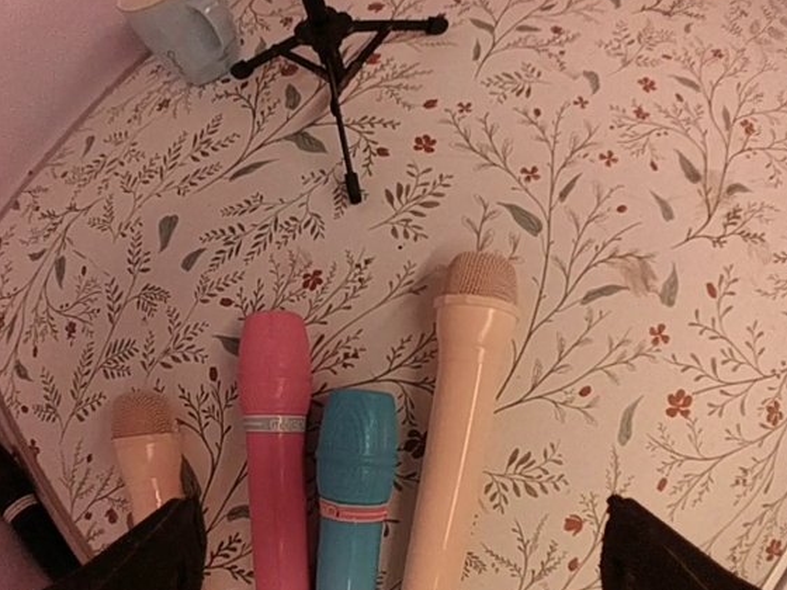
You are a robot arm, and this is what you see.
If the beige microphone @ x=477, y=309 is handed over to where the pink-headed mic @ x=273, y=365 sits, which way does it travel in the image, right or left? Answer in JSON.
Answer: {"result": "left"}
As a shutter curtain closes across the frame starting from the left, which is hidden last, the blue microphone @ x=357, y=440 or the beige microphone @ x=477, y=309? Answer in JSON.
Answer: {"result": "the beige microphone"}
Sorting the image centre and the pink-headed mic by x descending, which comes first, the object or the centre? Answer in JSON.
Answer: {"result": "the centre"}
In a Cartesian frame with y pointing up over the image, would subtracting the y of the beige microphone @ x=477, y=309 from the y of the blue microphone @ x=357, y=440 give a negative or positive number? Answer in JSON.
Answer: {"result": "negative"}
